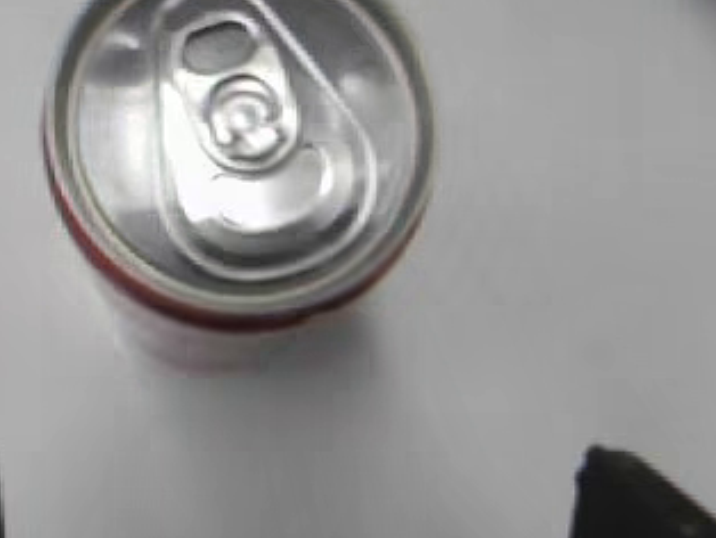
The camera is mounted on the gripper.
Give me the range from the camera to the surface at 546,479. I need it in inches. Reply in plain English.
It's about 12.6in away.

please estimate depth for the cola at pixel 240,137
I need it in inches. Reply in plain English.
6.9in or so.

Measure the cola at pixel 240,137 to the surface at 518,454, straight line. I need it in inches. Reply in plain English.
My estimate is 6.9in.

